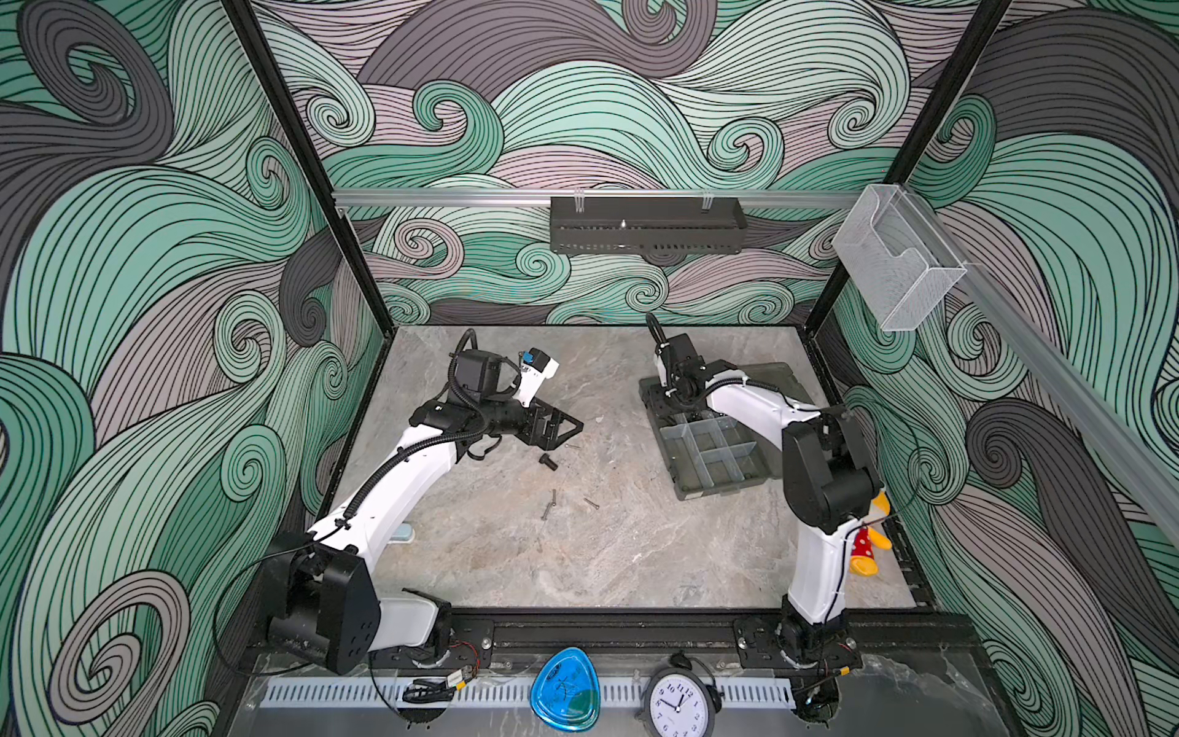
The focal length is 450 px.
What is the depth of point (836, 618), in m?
0.640
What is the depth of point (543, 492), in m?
0.932
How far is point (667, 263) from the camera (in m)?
1.131
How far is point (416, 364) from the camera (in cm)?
114.0
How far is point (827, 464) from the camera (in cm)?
52.5
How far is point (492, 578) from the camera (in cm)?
82.4
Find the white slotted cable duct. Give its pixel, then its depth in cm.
(761, 691), 71.4 cm
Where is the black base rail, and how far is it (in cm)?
(874, 643), 76.3 cm
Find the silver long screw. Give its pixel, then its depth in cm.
(554, 492), 93.2 cm
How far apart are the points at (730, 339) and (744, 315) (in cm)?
10.0
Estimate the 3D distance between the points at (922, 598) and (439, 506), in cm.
93.1
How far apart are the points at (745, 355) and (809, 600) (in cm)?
65.8
